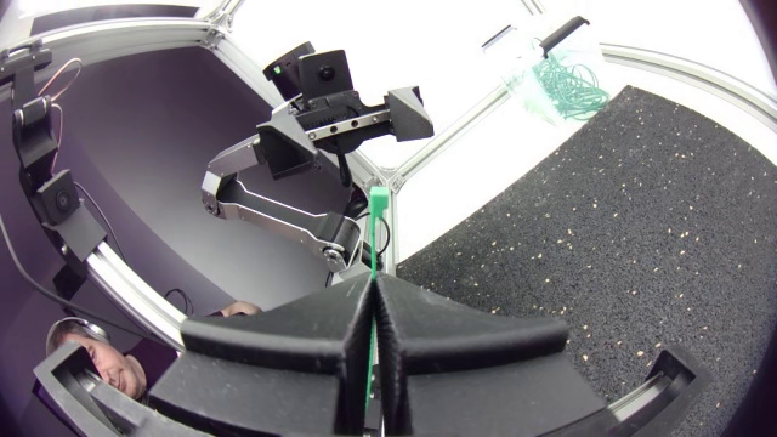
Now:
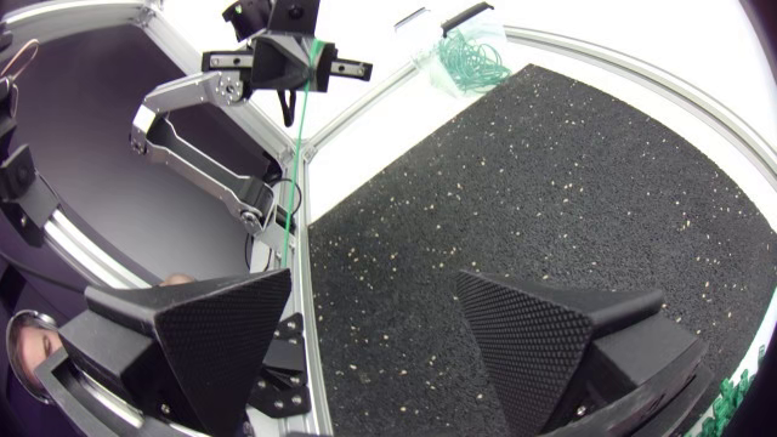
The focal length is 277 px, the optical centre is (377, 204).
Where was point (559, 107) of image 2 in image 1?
[666, 137]
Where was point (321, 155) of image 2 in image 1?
[409, 186]
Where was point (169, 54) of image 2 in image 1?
[244, 78]
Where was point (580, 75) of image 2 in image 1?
[681, 98]
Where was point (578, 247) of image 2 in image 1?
[692, 308]
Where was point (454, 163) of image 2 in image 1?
[563, 204]
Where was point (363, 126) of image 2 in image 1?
[456, 156]
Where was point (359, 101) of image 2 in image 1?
[451, 128]
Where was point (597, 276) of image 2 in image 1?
[707, 342]
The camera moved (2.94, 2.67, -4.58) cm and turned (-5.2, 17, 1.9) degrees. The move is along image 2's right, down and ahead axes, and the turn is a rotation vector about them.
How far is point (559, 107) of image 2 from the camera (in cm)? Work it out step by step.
Same point in image 1: (666, 137)
Lens distortion: too large to triangulate
Depth by eye ≈ 34.9 cm
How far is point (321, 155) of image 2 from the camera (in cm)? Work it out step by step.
Same point in image 1: (409, 186)
Lens distortion: small
Corrected for the turn = (409, 186) rotated by (5.2, -17, -1.9) degrees = (325, 160)
Parallax in y = 160 − 155 = 5 px, too small to triangulate
Depth by eye ≈ 79.9 cm
